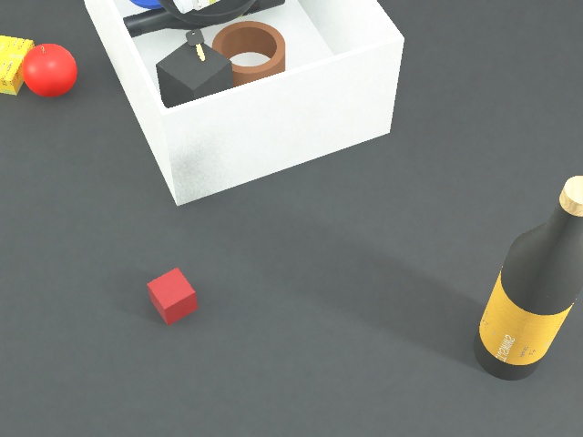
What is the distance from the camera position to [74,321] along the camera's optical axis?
99.8 cm

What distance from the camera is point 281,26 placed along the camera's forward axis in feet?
4.177

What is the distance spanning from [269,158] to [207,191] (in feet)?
0.289

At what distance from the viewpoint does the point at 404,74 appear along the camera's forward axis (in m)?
1.225

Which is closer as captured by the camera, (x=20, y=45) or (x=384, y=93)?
(x=384, y=93)

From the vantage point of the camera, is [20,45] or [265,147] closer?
[265,147]

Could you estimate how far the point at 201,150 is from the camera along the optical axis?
1027mm

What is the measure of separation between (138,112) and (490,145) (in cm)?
46.6

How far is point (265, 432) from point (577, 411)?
0.337 meters

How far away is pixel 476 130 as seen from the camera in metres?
1.167

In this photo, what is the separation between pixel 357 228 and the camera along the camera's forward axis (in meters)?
1.076

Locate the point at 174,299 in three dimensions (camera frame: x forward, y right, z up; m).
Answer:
(0.970, -0.130, -0.091)

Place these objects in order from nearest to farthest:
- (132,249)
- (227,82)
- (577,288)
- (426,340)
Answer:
1. (577,288)
2. (426,340)
3. (132,249)
4. (227,82)

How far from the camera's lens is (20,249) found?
1.052m

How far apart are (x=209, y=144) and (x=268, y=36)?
9.91 inches

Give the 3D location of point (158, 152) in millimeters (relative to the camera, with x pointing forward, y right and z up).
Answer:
(1082, -164, 82)

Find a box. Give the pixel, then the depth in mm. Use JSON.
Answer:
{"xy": [192, 75], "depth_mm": 1110}

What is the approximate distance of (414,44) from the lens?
1260mm
